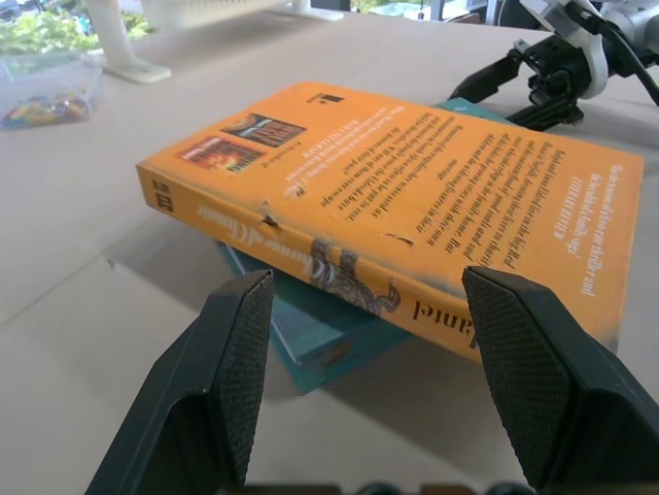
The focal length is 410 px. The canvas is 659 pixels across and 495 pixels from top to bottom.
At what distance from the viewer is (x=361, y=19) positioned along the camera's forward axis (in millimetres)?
684

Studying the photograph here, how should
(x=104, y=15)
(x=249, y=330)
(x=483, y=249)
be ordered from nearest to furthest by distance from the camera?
(x=249, y=330) → (x=483, y=249) → (x=104, y=15)

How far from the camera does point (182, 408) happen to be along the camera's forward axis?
0.061 m

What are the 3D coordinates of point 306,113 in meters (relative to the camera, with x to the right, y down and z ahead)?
(-0.015, -0.088, 0.262)

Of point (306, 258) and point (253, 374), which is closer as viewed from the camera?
point (253, 374)

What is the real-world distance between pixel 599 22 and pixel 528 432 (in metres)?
0.357

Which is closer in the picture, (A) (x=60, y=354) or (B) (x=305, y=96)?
(A) (x=60, y=354)

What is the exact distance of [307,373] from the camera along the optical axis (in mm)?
177

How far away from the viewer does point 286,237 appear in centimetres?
17.3

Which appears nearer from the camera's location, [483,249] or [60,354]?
[483,249]

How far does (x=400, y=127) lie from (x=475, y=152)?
48mm

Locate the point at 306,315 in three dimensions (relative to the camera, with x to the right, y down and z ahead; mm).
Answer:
(-10, 29, 180)

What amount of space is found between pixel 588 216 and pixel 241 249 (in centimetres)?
15.9

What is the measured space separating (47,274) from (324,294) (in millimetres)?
183

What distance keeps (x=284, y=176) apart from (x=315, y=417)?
115 mm

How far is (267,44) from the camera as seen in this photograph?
22.79 inches

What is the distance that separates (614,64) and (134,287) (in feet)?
1.319

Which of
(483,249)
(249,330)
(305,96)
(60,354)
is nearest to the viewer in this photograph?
(249,330)

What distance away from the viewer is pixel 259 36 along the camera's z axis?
23.96 inches

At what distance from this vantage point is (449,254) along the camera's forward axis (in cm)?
15.8

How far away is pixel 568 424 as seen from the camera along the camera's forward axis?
0.207ft

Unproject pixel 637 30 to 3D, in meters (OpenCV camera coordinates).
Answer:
(0.254, -0.180, 0.328)

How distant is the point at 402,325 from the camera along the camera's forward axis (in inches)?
6.18
